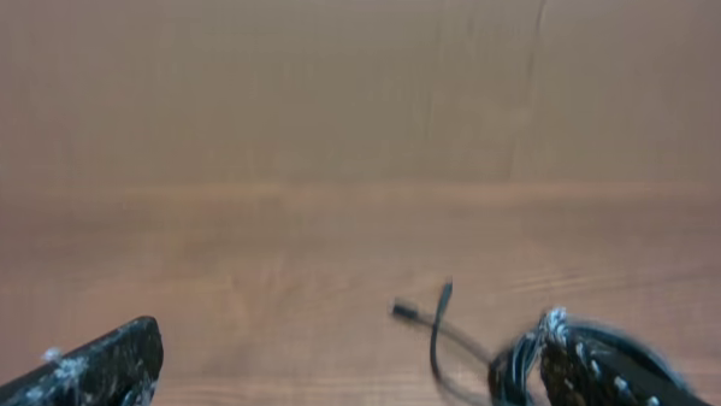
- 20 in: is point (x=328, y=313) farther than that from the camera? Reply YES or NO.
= NO
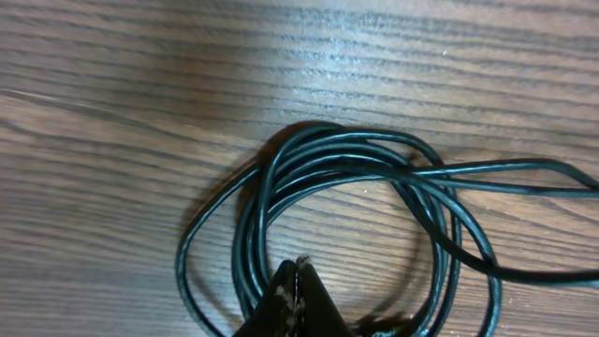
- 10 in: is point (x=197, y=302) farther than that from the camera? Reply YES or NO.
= NO
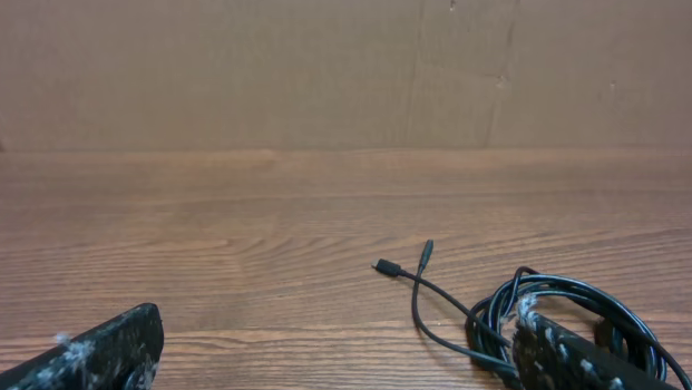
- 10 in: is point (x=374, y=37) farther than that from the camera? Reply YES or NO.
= YES
